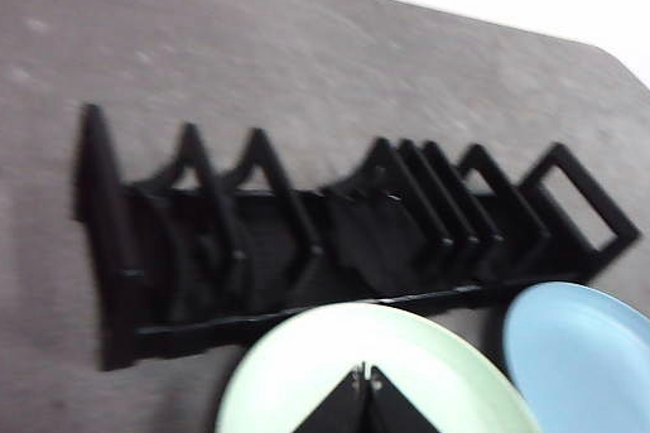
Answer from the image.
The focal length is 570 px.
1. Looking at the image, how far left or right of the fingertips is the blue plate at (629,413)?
right 8.0 in
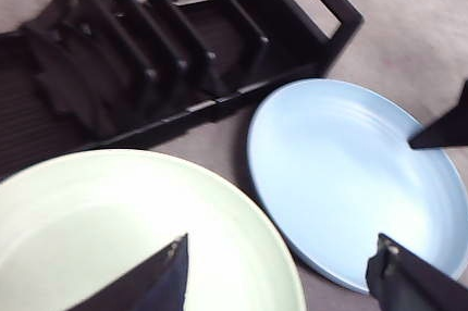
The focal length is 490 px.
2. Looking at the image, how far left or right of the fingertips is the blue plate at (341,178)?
right 1.9 in
